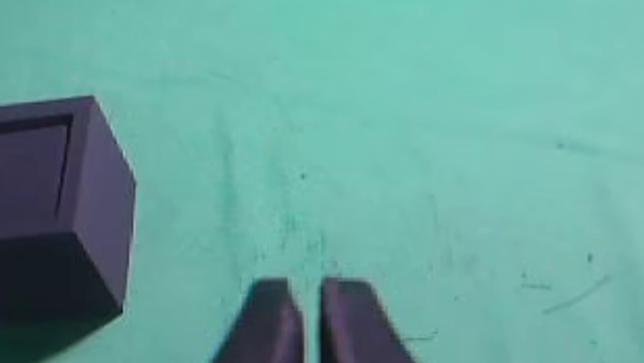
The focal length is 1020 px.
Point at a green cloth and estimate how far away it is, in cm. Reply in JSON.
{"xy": [576, 51], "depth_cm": 57.8}
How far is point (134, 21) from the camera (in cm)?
64.7
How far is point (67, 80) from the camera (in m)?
0.622
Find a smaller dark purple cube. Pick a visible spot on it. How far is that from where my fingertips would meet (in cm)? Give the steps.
Where the fingertips would meet: at (299, 271), depth ≈ 12.1 cm
Smaller dark purple cube: at (23, 207), depth ≈ 46.4 cm
Forward = object depth - fingertip depth = 46.4 - 12.1 = 34.3 cm
Right of the fingertips ≈ -12.8 cm
Down from the fingertips ≈ 4.3 cm
Straight-line distance = √(forward² + right² + down²) = √(34.3² + (-12.8)² + 4.3²) = 36.9 cm
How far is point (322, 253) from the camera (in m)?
0.515
